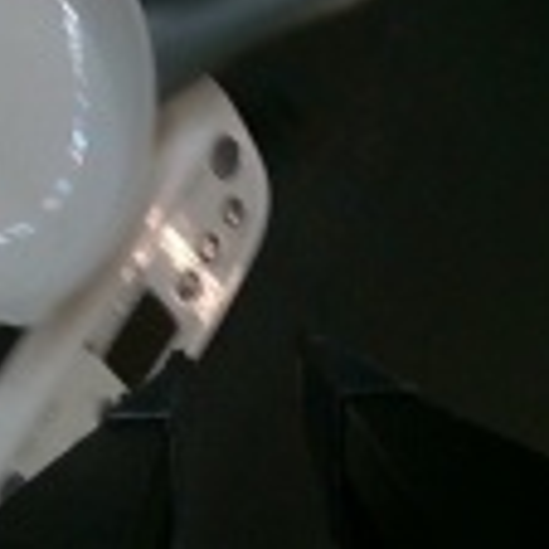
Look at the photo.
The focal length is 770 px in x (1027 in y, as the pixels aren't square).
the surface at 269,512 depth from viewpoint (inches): 11.8
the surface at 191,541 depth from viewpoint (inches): 11.5
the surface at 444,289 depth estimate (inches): 12.6
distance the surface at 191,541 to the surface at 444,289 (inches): 5.0
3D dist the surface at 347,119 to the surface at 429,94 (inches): 1.5
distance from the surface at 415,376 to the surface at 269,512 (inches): 2.9
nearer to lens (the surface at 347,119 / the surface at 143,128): surface at 143,128
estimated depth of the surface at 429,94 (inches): 12.6
